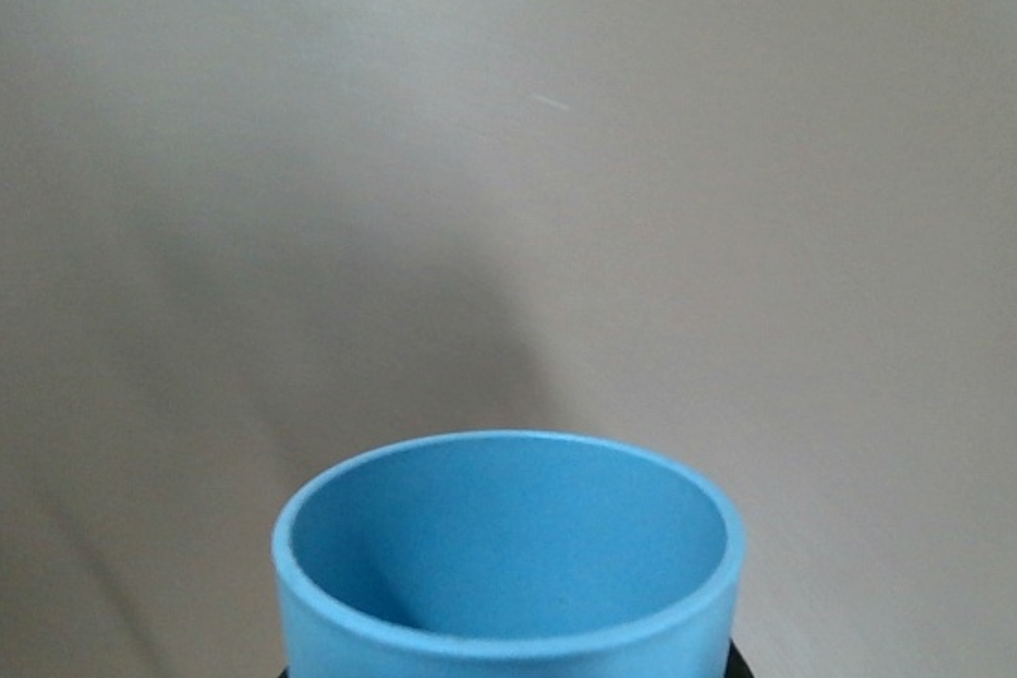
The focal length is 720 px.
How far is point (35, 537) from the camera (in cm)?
25.8
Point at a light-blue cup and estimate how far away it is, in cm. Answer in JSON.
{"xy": [509, 603], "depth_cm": 17.0}
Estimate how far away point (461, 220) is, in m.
0.264
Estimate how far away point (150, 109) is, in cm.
26.2
